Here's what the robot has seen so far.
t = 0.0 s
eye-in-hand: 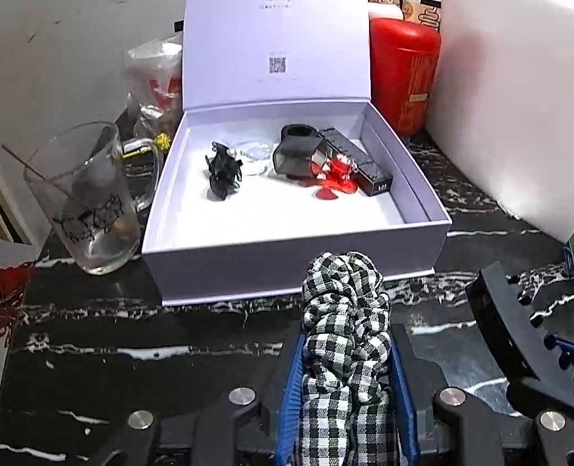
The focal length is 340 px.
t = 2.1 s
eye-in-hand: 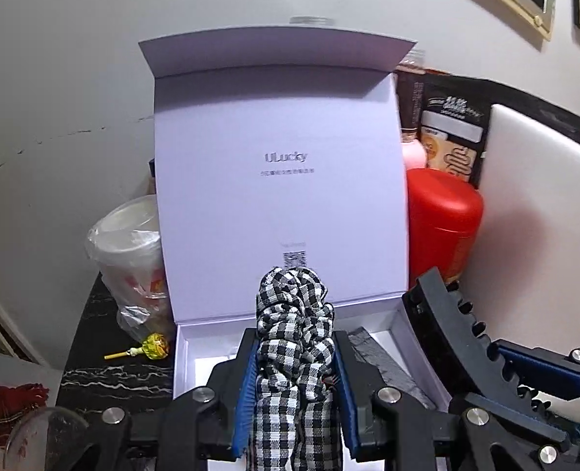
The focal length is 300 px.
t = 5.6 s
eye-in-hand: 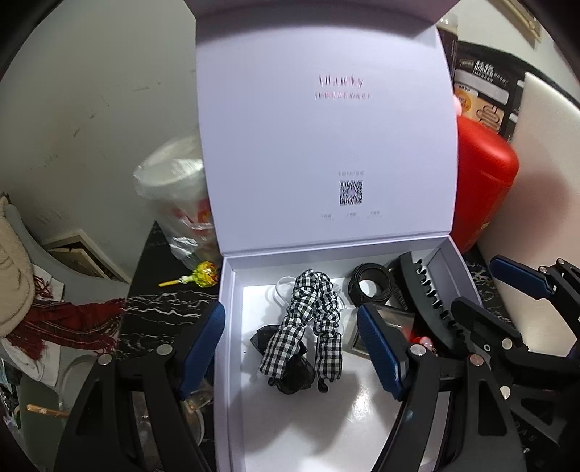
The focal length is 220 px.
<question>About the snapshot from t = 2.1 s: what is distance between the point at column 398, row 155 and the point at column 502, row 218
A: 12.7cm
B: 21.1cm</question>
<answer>A</answer>
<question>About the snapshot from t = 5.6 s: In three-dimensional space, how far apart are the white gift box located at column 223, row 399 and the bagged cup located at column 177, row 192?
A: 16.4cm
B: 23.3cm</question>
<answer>A</answer>
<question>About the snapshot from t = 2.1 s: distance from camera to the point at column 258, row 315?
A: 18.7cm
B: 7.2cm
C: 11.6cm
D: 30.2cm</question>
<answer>C</answer>
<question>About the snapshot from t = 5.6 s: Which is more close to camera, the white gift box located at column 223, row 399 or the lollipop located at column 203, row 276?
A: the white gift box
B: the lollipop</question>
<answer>A</answer>
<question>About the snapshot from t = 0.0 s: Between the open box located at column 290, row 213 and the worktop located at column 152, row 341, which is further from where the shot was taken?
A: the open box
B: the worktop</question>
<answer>A</answer>
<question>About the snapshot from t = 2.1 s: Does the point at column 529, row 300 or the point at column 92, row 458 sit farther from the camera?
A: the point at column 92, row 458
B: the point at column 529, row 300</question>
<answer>B</answer>
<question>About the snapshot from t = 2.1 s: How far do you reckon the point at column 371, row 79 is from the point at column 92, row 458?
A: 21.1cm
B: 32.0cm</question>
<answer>B</answer>
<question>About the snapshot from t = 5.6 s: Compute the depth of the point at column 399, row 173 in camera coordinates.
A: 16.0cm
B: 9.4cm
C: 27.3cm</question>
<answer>A</answer>
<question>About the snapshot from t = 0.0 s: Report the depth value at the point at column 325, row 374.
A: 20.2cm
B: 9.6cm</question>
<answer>B</answer>
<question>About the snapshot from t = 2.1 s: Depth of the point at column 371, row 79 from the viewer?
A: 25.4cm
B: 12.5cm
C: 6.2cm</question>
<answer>A</answer>
